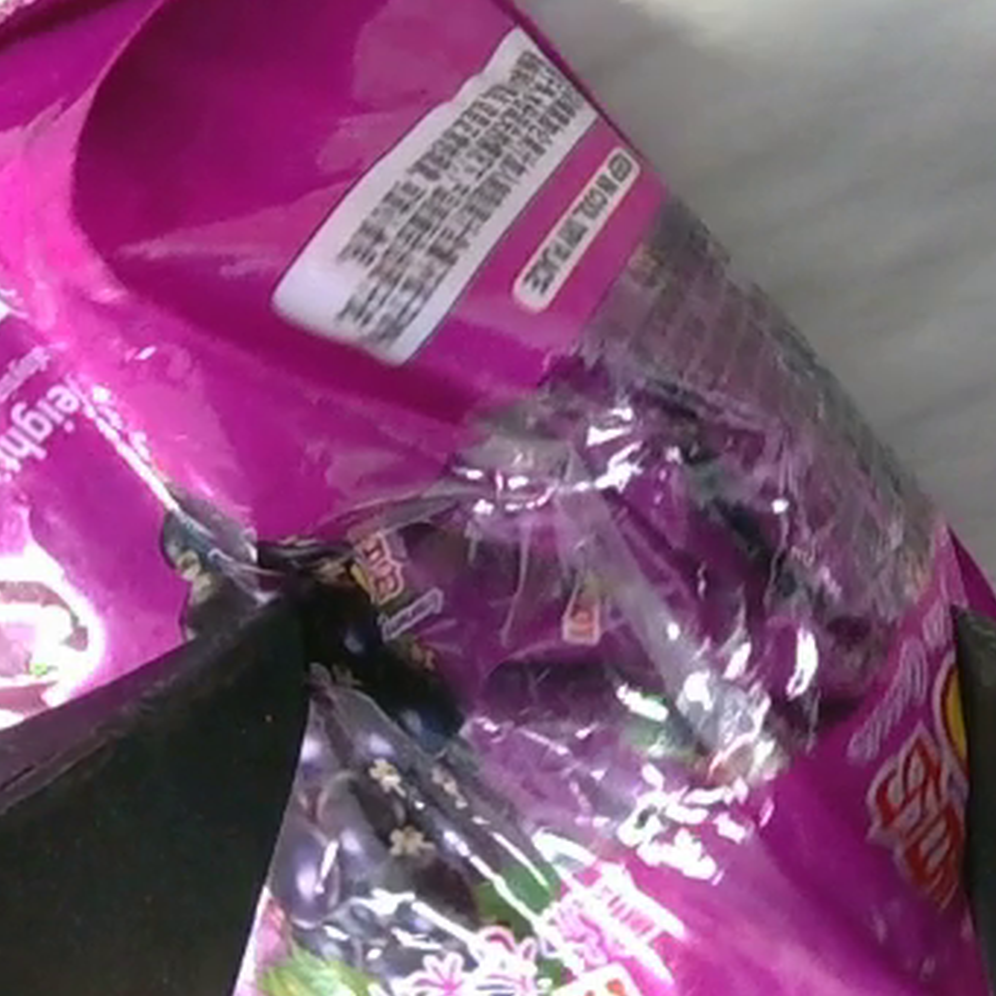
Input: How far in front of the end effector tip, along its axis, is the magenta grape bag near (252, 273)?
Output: Roughly 0.008 metres ahead of the tips.
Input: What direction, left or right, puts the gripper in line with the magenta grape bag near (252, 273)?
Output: The magenta grape bag near (252, 273)? left.
